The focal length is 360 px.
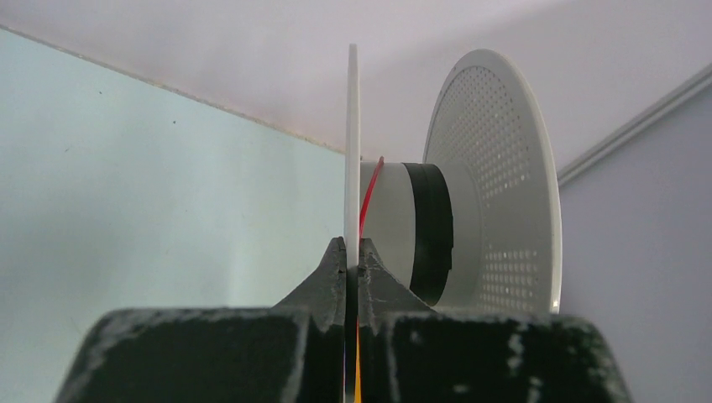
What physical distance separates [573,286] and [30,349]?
3.166ft

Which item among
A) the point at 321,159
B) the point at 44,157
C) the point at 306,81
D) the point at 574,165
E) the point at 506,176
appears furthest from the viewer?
the point at 574,165

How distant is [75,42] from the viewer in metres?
0.518

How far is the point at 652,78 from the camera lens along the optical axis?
719 millimetres

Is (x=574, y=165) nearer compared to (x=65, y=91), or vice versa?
(x=65, y=91)

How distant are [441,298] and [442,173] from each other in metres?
0.061

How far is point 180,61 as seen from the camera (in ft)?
1.845

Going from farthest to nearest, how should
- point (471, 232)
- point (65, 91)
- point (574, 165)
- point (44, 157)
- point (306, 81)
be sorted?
point (574, 165) > point (306, 81) > point (65, 91) > point (44, 157) > point (471, 232)

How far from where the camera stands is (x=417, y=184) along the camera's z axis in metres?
0.174

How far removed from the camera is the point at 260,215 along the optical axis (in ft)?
1.742

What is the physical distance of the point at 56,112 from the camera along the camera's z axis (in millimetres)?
449

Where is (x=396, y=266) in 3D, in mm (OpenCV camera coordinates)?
(17, 29, 163)

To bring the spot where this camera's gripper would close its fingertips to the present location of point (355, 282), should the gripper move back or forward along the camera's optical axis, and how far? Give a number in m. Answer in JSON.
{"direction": "back", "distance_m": 0.050}

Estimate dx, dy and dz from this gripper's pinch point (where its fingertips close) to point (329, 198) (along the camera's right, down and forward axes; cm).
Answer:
(-4.9, -2.5, 48.6)

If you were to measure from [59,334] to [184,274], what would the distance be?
0.401 feet

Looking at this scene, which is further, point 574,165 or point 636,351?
point 574,165

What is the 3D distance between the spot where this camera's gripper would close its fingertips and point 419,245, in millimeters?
32

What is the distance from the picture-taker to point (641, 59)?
67.9 cm

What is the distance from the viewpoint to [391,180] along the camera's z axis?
0.578 feet

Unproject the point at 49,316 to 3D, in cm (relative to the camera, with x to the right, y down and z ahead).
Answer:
(-28.5, 10.6, 32.9)

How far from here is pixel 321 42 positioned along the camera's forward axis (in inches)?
22.40

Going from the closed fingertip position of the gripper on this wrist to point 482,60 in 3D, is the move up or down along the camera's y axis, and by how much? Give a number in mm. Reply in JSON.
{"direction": "up", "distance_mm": 83}

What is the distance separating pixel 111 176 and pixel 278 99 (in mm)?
298

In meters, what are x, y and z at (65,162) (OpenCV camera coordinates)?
(-0.343, -0.046, 0.418)

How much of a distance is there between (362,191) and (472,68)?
0.081 meters

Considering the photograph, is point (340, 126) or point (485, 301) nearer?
point (485, 301)

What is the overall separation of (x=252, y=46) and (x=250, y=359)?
608 mm
